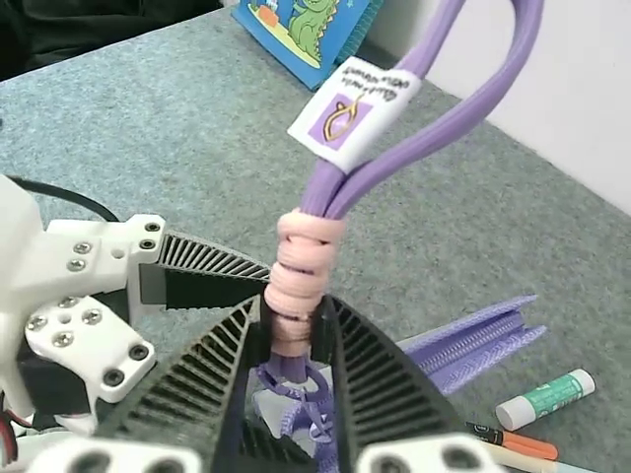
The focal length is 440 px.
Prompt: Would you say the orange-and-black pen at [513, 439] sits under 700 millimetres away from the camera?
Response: Yes.

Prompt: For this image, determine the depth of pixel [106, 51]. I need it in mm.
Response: 652 millimetres.

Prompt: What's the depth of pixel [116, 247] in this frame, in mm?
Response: 175 millimetres.

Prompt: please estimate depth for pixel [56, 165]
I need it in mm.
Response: 502 millimetres.

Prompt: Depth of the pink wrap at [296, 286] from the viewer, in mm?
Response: 116 millimetres.

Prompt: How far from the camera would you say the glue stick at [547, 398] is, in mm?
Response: 348 millimetres.

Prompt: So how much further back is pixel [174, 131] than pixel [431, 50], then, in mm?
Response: 435 millimetres.

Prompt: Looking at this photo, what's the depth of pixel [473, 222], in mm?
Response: 479 millimetres.

